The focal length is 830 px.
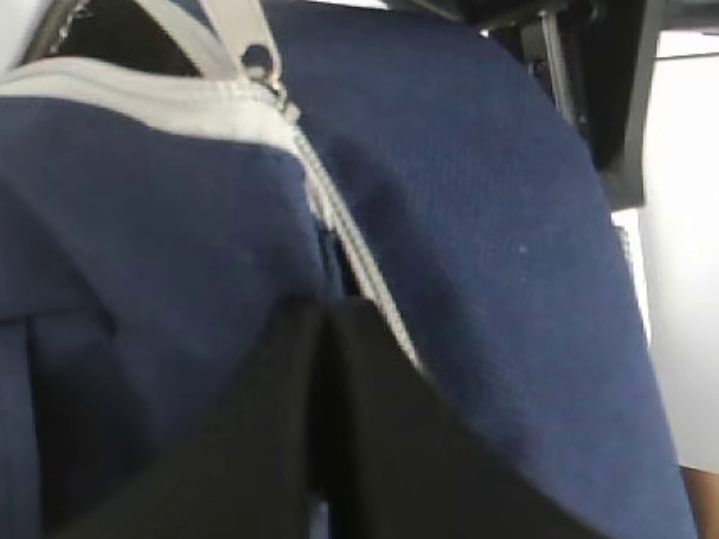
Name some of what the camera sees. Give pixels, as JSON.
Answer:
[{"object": "grey zipper", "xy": [234, 0]}]

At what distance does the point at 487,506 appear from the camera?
72 mm

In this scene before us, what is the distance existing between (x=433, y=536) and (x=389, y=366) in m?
0.03

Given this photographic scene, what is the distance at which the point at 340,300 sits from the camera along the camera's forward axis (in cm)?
11.8

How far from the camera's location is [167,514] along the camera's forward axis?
0.220ft

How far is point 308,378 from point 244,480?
0.02m

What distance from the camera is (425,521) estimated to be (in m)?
0.07

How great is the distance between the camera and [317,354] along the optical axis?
0.345 feet

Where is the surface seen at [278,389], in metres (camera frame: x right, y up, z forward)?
(-0.009, -0.013, 0.092)

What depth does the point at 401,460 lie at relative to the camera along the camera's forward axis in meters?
0.08

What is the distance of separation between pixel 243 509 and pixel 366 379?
2.9 centimetres

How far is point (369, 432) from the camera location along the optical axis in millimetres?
85

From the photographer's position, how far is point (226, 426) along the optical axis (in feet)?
0.27

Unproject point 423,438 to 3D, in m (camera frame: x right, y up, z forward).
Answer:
(0.006, -0.016, 0.084)

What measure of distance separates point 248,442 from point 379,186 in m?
0.06
